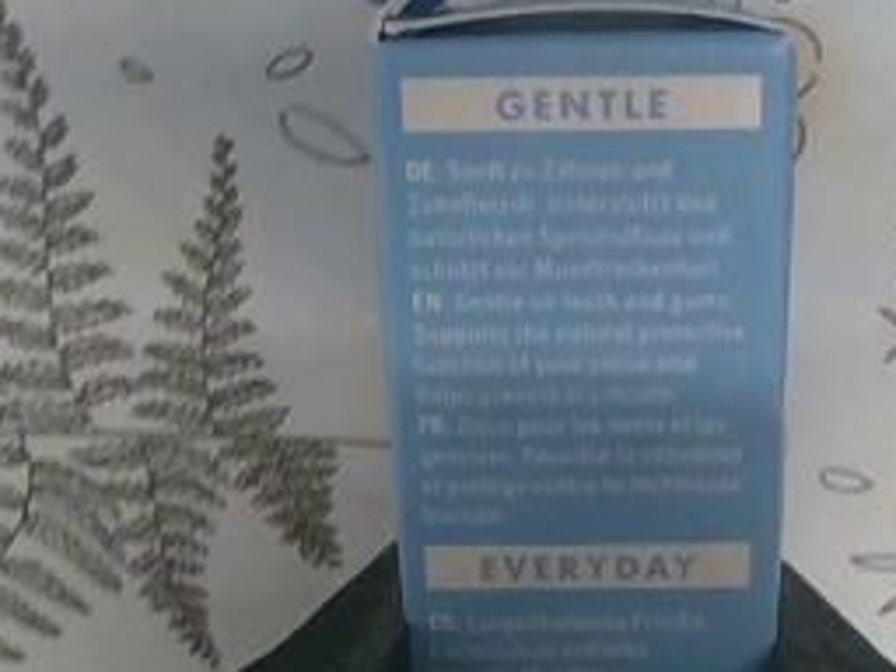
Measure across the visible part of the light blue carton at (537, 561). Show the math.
Actual span ≈ 3.1 cm
Opposite edges: (404, 561), (778, 561)
Span in the image = 778 - 404 = 374 px
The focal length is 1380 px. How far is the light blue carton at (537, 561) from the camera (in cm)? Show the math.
Distance = focal length × actual span / span in the image = 1380 × 3.1 / 374 = 11.4 cm
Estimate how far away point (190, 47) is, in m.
0.141
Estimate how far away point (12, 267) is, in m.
0.147
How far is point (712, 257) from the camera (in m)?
0.107
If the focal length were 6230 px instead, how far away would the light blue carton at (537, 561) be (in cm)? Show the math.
Distance = focal length × actual span / span in the image = 6230 × 3.1 / 374 = 51.6 cm
